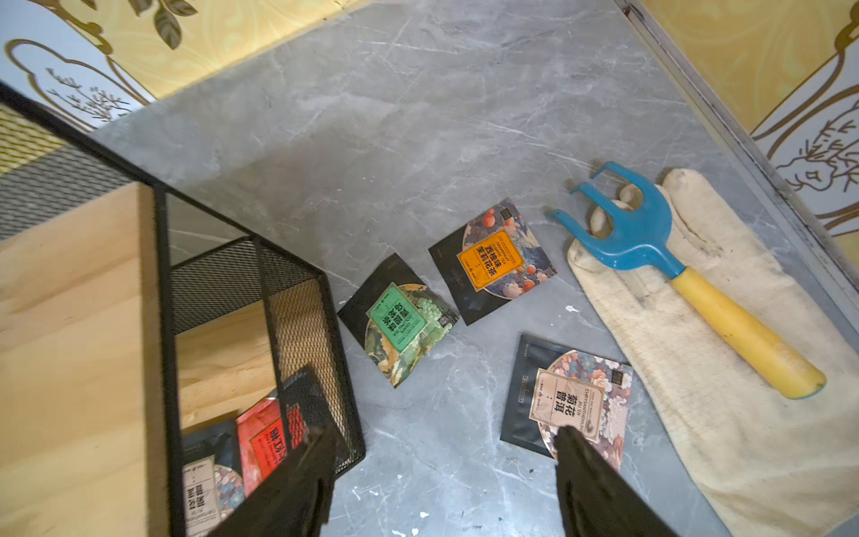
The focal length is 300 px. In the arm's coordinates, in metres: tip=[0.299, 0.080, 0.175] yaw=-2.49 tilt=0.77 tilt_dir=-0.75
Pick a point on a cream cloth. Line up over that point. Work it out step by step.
Cream cloth: pixel (767, 450)
Spot straight below the gripper: (472, 397)
Offset right in the image: about 0.208 m
Offset up in the image: about -0.029 m
Image right, in the arm's axes = (cos(yaw), sin(yaw)) = (cos(-2.49), sin(-2.49)) = (-0.795, -0.606)
Image up, in the arm's axes = (-sin(yaw), cos(yaw)) = (0.606, -0.795)
Move = offset right * image right + offset up * image up = 0.208 * (-0.795, -0.606) + (-0.029) * (0.606, -0.795) = (-0.183, -0.103) m
New position = tip + move = (0.299, 0.080) + (-0.183, -0.103) = (0.116, -0.023) m
Length of the move = sqrt((-0.183)^2 + (-0.103)^2) = 0.210 m
Lined up before the move (within 0.02 m)? 0.210 >= 0.02, so no
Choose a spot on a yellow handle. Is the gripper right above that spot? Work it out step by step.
Yellow handle: pixel (788, 372)
Spot straight below the gripper: (472, 397)
Offset right in the image: about 0.213 m
Offset up in the image: about 0.020 m
Image right, in the arm's axes = (cos(yaw), sin(yaw)) = (cos(-2.49), sin(-2.49)) = (-0.795, -0.606)
Image up, in the arm's axes = (-sin(yaw), cos(yaw)) = (0.606, -0.795)
Move = offset right * image right + offset up * image up = 0.213 * (-0.795, -0.606) + 0.020 * (0.606, -0.795) = (-0.157, -0.145) m
New position = tip + move = (0.299, 0.080) + (-0.157, -0.145) = (0.142, -0.065) m
Length of the move = sqrt((-0.157)^2 + (-0.145)^2) = 0.214 m
Lined up (within 0.02 m)? 0.214 >= 0.02, so no
